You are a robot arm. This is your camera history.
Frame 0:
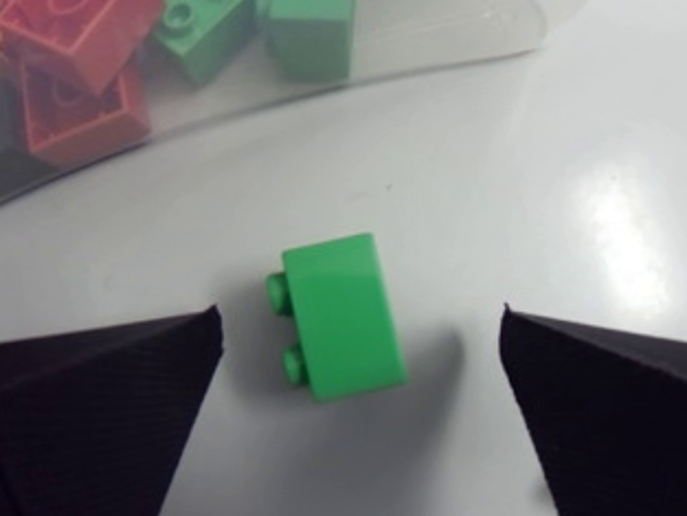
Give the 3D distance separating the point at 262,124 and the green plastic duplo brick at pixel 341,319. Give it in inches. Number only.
2.6
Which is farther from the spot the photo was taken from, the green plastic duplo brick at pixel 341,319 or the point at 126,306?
point at 126,306
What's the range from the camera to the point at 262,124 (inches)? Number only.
5.4
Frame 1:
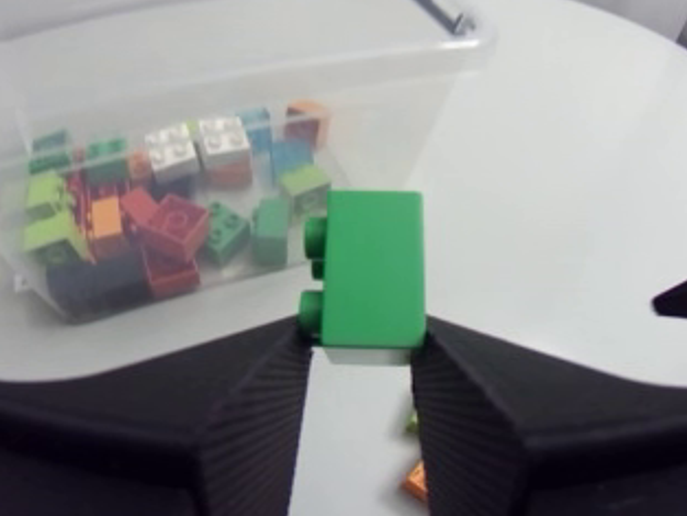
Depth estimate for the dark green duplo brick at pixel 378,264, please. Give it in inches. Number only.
4.1
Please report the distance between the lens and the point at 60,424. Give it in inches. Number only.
1.5
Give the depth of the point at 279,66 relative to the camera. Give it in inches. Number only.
6.8
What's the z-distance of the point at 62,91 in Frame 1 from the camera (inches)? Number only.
11.8
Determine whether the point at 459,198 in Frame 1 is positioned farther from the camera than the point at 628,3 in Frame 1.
no
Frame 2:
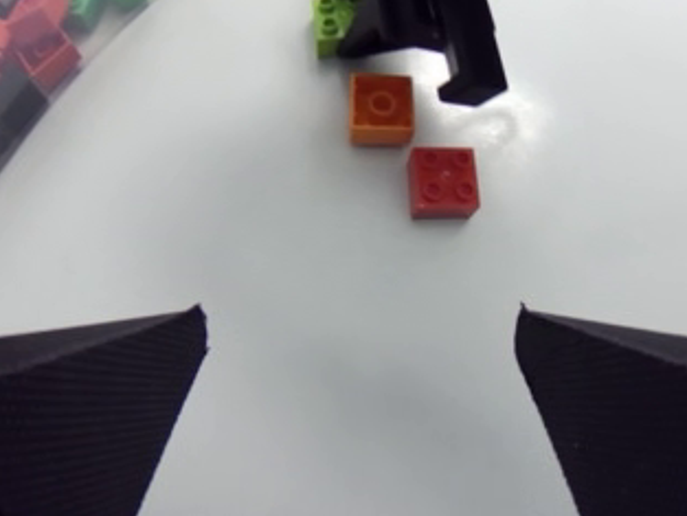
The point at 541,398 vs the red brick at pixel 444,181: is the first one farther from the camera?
no
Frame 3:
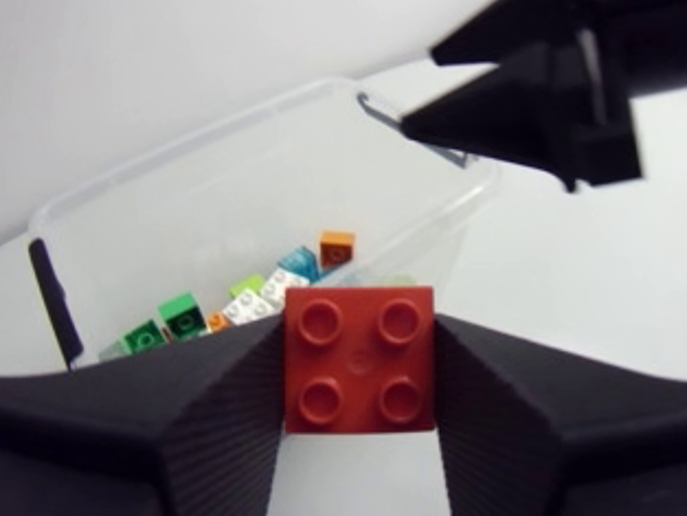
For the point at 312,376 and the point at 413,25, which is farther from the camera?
point at 413,25
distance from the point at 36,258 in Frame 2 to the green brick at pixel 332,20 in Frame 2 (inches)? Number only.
8.4
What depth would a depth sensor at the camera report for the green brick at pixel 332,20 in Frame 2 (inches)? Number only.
9.9
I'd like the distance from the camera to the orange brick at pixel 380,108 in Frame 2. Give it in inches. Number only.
9.8
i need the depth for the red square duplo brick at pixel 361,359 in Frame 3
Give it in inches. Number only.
4.0
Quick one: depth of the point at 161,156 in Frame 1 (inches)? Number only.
7.8
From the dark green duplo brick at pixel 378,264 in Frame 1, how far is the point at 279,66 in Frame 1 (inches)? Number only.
4.1
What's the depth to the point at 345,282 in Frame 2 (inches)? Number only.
9.6
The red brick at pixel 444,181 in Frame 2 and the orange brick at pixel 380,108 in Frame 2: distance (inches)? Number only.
2.0
